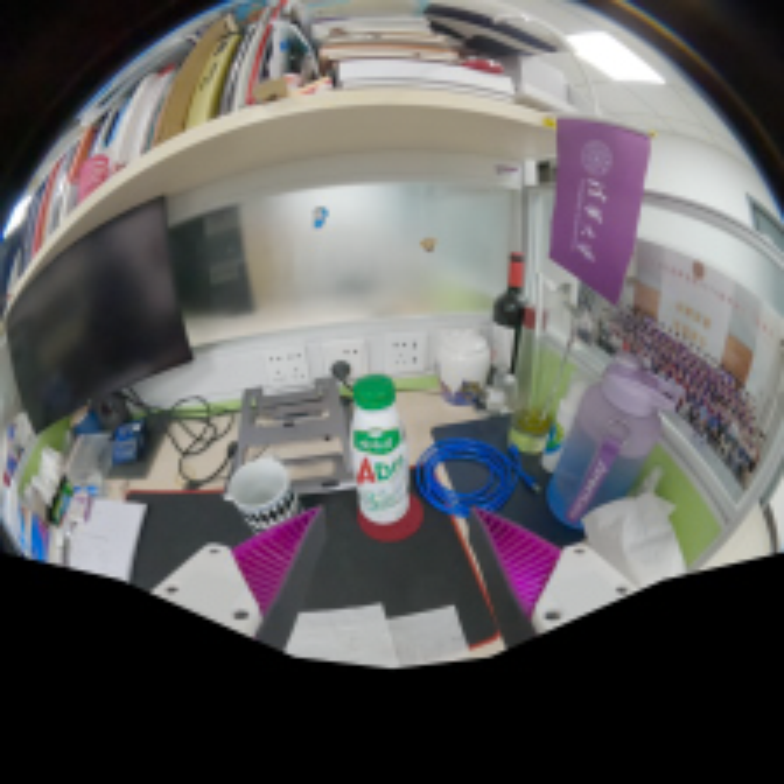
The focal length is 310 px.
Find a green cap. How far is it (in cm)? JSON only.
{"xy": [372, 393], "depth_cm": 27.3}
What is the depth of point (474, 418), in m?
0.56
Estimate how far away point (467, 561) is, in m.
0.32
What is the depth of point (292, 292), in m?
0.54
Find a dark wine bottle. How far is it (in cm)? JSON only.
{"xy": [509, 313], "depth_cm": 52.0}
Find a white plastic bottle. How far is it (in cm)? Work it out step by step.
Location: (379, 449)
Edge pixels: (356, 452), (404, 446)
Apparent size = √((404 − 356)² + (452 − 446)²) = 48 px
True size ≈ 4.8 cm
Distance from the camera = focal length × true size ÷ apparent size = 310 × 4.8 ÷ 48 = 31.0 cm
